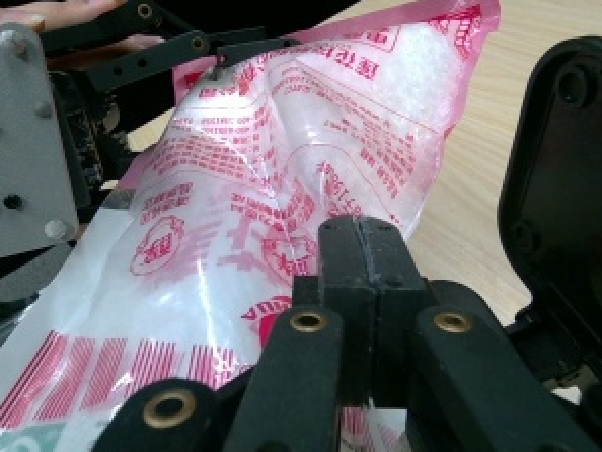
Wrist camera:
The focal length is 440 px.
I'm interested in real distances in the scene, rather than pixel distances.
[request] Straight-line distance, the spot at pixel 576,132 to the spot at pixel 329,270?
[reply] About 6.8 centimeters
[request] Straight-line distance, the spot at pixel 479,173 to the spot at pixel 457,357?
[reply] About 25.5 centimeters
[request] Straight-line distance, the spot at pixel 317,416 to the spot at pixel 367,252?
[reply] About 4.6 centimeters
